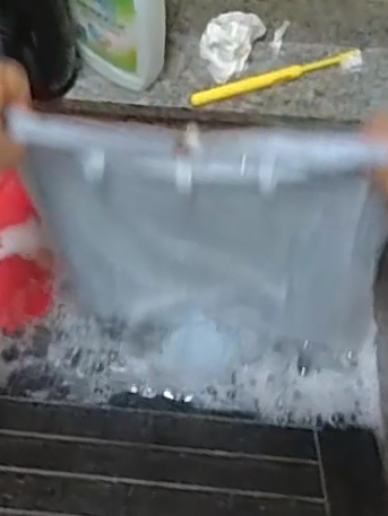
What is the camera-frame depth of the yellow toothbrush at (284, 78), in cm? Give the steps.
Edges: (189, 101), (362, 56)
Physical size across the line of sight ~ 17.5 cm
Size in pixels = sqrt((362 - 189)**2 + (101 - 56)**2) = 179 px
Focal length ~ 680 px
Distance = focal length * physical size / size in pixels = 680 * 17.5 / 179 = 66.5 cm
